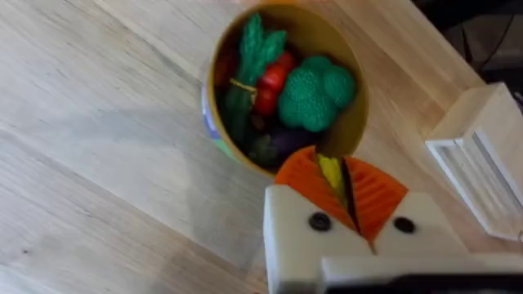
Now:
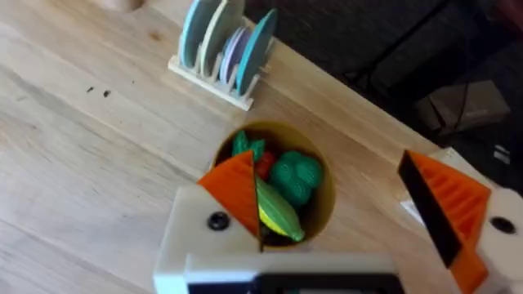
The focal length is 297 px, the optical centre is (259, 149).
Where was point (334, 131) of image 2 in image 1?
[369, 41]
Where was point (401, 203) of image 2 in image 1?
[426, 143]
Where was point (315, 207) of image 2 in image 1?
[334, 130]
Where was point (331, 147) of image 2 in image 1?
[361, 61]
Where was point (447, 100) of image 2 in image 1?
[482, 32]
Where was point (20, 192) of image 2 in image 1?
out of view
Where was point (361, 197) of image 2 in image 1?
[383, 126]
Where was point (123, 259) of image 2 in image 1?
[97, 161]
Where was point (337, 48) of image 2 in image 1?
out of view
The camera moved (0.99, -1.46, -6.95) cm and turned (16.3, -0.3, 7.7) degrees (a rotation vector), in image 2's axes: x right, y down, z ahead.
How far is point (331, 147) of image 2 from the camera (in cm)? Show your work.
Same point in image 1: (361, 61)
Lens distortion: small
With the camera's turn undone = (361, 61) rotated by (-16.3, 0.3, -7.7) degrees = (351, 135)
Disparity in x = 351 - 331 = 20 px
Pixels from centre = 351 - 259 = 92 px
Depth = (focal length * move right - pixels from centre * move ahead) / disparity = (297 * 0.99 - 92 * (-6.95)) / 20 = (294.03 - (-639.4)) / 20 = 933.43 / 20 = 46.7 cm
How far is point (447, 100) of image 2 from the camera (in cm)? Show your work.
Same point in image 1: (482, 32)
Lens distortion: small
With the camera's turn undone = (482, 32) rotated by (-16.3, 0.3, -7.7) degrees = (456, 95)
Disparity in x = 456 - 447 = 9 px, too small to triangulate
Estimated depth ~ 182.9 cm
